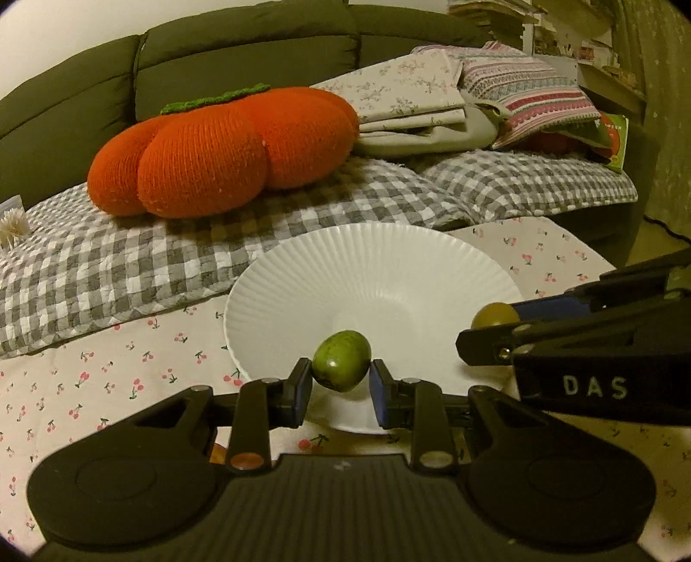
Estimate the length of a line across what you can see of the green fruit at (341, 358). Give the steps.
True span ≈ 3.1 cm
Edge pixels: (330, 389), (353, 330)
Span in pixels = sqrt((353 - 330)^2 + (389 - 330)^2) = 63 px
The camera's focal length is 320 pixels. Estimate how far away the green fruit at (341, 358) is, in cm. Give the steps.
Depth = focal length * true span / span in pixels = 320 * 3.1 / 63 = 15.7 cm
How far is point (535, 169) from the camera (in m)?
0.436
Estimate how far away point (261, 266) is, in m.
0.259
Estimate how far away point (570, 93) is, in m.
0.441
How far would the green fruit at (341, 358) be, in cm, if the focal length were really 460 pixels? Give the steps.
Depth = focal length * true span / span in pixels = 460 * 3.1 / 63 = 22.6 cm
